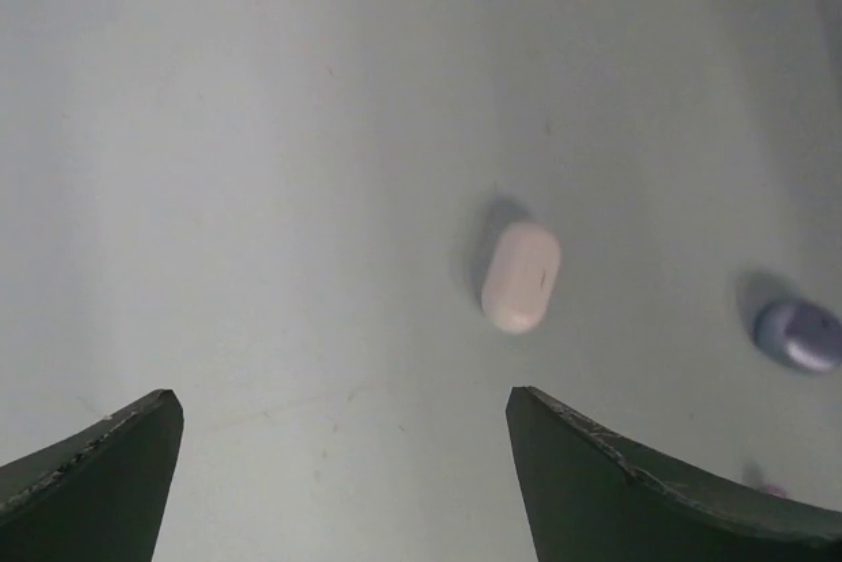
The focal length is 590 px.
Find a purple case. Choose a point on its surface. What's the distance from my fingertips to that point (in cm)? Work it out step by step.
Where the fingertips would meet: pixel (342, 401), depth ≈ 14.9 cm
Purple case: pixel (803, 335), depth ≈ 38.7 cm
Forward = object depth - fingertip depth = 38.7 - 14.9 = 23.8 cm
Right of the fingertips ≈ 30.6 cm
Down from the fingertips ≈ -1.3 cm
Straight-line distance = √(forward² + right² + down²) = √(23.8² + 30.6² + (-1.3)²) = 38.8 cm
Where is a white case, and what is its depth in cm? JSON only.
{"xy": [521, 277], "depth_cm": 33.8}
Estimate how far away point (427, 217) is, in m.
0.347
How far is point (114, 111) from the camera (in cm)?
30.3
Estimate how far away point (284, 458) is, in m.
0.314
